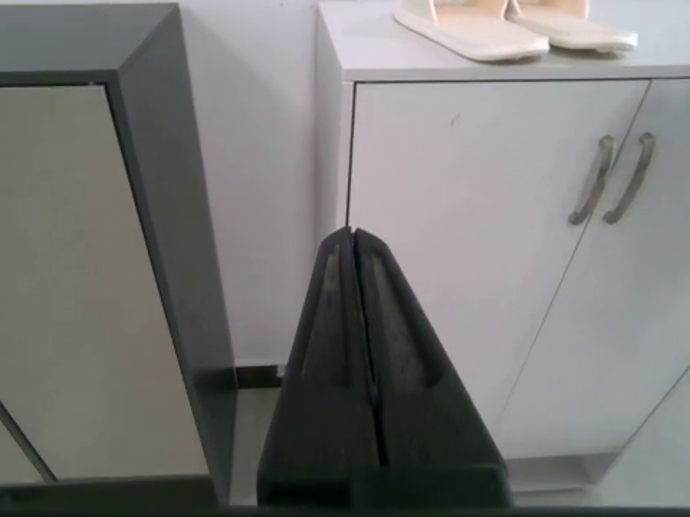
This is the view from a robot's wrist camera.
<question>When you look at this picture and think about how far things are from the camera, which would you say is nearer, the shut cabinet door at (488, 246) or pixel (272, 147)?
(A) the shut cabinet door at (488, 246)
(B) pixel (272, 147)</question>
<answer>A</answer>
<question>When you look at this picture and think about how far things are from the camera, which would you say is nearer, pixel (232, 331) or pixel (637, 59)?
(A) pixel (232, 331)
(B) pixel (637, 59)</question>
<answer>B</answer>
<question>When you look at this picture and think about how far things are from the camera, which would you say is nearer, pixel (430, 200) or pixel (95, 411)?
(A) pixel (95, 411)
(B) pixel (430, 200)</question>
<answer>B</answer>
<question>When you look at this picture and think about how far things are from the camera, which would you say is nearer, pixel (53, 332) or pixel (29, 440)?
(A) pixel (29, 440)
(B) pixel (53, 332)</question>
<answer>B</answer>
